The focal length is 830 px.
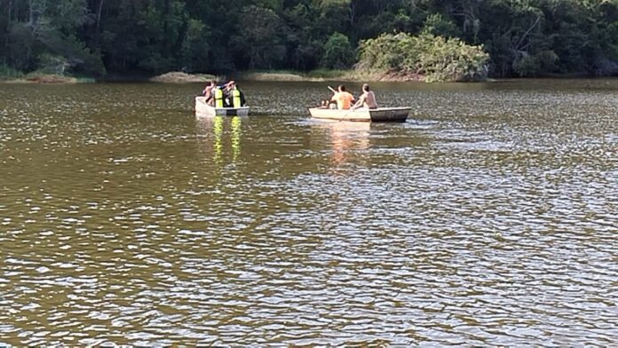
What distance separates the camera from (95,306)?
11.3m

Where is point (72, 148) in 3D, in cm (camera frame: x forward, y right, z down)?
(2731, -780, -83)

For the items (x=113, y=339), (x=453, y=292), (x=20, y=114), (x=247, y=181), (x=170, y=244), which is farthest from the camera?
(x=20, y=114)

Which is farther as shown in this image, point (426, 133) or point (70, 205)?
point (426, 133)

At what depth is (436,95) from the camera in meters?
62.3

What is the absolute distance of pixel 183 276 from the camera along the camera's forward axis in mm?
12688

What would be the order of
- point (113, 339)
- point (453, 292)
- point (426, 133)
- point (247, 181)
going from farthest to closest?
point (426, 133), point (247, 181), point (453, 292), point (113, 339)

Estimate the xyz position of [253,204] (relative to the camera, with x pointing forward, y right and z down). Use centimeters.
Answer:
(1809, -121, 67)

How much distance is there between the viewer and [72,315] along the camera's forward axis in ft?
35.8

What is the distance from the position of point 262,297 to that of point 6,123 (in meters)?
27.5

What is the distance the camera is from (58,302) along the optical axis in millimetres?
11438

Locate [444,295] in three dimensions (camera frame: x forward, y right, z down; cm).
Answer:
(1184, 193, 173)

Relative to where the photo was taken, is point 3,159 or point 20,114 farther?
point 20,114

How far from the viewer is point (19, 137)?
30516 mm

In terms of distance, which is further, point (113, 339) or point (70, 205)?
point (70, 205)

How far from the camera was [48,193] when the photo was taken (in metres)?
19.1

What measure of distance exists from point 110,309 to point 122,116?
30361 millimetres

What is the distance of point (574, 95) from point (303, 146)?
40.5 meters

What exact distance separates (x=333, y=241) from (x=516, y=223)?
3.97 metres

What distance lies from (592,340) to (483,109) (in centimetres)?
3850

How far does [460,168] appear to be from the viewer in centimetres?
2358

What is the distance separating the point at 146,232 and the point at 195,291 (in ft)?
12.6

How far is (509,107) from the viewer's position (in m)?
49.4
